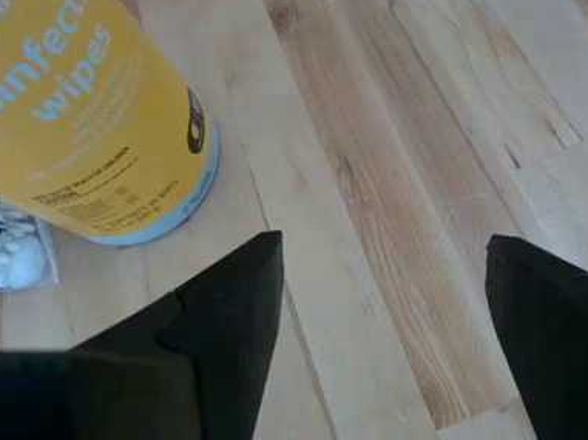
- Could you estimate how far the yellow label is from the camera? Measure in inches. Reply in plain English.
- Estimated at 6.6 inches.
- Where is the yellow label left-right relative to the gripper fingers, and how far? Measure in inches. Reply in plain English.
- 4.7 inches to the left, approximately.
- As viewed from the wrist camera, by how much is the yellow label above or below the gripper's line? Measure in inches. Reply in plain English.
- Moving 0.8 inches up aligns it.
